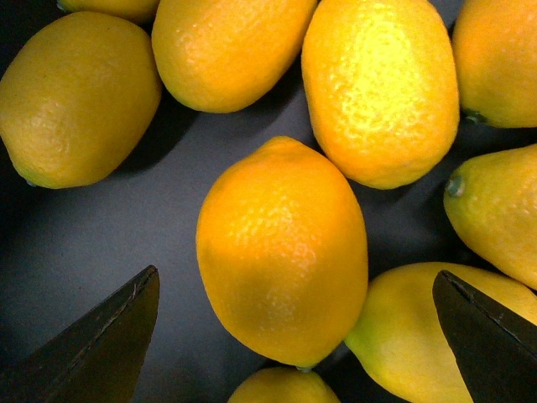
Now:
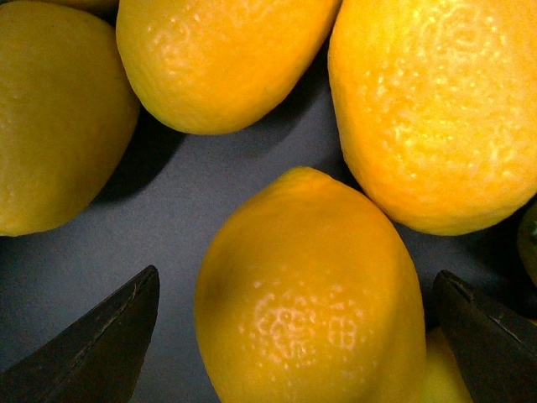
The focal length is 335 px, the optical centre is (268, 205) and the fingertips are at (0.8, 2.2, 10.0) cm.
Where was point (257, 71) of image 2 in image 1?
[250, 64]
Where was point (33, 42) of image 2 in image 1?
[95, 38]
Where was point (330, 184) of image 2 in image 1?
[300, 146]
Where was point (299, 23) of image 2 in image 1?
[280, 31]
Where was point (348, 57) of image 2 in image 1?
[312, 55]
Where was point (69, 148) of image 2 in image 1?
[111, 116]
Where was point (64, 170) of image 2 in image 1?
[105, 132]
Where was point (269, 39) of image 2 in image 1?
[259, 41]
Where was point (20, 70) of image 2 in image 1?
[85, 57]
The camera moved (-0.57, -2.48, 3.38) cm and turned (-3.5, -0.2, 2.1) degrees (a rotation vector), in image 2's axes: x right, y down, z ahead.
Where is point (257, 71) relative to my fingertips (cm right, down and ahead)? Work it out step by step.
In image 1: (250, 64)
Lens distortion: small
Corrected for the turn = (250, 64) rotated by (3.5, 0.2, -2.1) degrees = (245, 40)
Shift in y = 40 − 71 = -31 px
Pixels from centre = 40 − 205 = -165 px
Depth = (focal length × move down − pixels from centre × move ahead) / shift = (335 × (-2.48) − (-165) × 3.38) / (-31) = (-830.8 − (-557.7)) / (-31) = -273.1 / (-31) = 8.8 cm
Right of the camera = (x − centre x) × depth / focal length = (257 − 268) × 8.8 / 335 = -0.3 cm
Down from the camera = (y − centre y) × depth / focal length = (71 − 205) × 8.8 / 335 = -3.5 cm
From the fingertips = (right, down, depth) − fingertips = (-0.3, -3.5, 8.8) − (0.8, 2.2, 10.0) = (-1.1, -5.7, -1.2) cm
Would closing now pinch that exact spot? no
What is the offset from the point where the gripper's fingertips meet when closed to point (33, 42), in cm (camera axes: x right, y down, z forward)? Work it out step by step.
In image 1: (95, 38)
Lens distortion: small
Corrected for the turn = (95, 38) rotated by (3.5, 0.2, -2.1) degrees = (84, 19)
Shift in x = 84 − 33 = 51 px
Pixels from centre = 84 − 268 = -184 px
Depth = (focal length × move right − pixels from centre × move ahead) / shift = (335 × (-0.57) − (-184) × 3.38) / 51 = (-190.95 − (-621.92)) / 51 = 430.97 / 51 = 8.5 cm
Right of the camera = (x − centre x) × depth / focal length = (33 − 268) × 8.5 / 335 = -6.0 cm
Down from the camera = (y − centre y) × depth / focal length = (42 − 205) × 8.5 / 335 = -4.1 cm
From the fingertips = (right, down, depth) − fingertips = (-6.0, -4.1, 8.5) − (0.8, 2.2, 10.0) = (-6.8, -6.3, -1.5) cm
Would closing now pinch that exact spot? no
